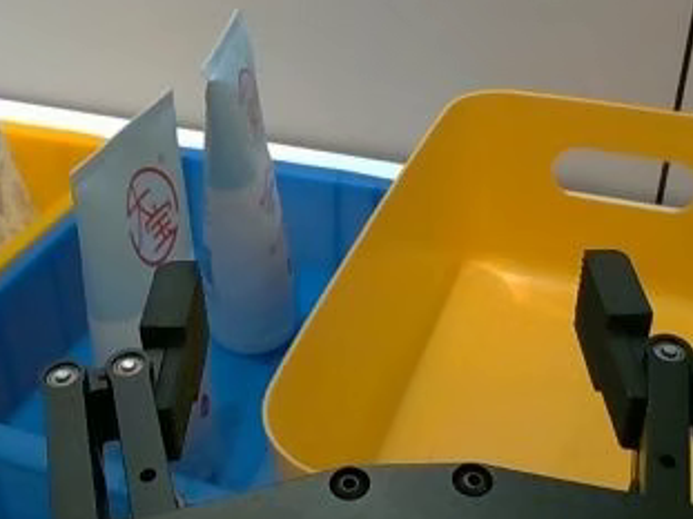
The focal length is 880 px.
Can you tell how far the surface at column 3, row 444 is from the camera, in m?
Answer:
About 0.340 m
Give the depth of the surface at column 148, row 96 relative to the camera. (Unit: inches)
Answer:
About 28.6 in
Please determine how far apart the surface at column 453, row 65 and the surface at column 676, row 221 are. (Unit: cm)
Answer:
About 21.0 cm
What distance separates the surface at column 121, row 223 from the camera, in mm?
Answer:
About 316 mm
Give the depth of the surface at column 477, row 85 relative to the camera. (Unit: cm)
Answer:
About 63.0 cm
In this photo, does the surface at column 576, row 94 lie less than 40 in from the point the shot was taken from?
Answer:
Yes
